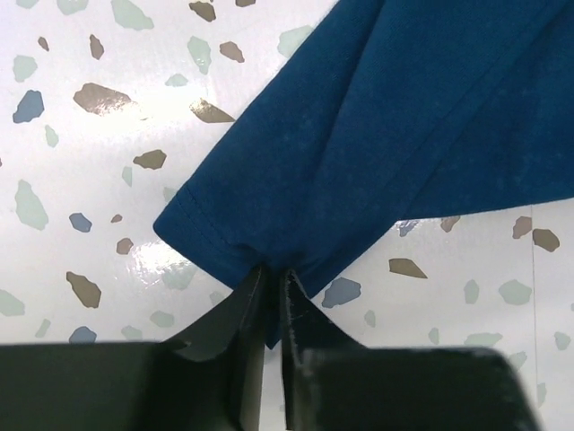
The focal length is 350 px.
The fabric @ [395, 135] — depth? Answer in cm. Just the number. 13.3
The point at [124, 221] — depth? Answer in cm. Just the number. 14.7
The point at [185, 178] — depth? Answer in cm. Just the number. 14.4
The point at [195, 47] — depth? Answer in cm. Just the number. 13.4
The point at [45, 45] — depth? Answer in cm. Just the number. 13.3
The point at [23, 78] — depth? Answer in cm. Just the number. 13.5
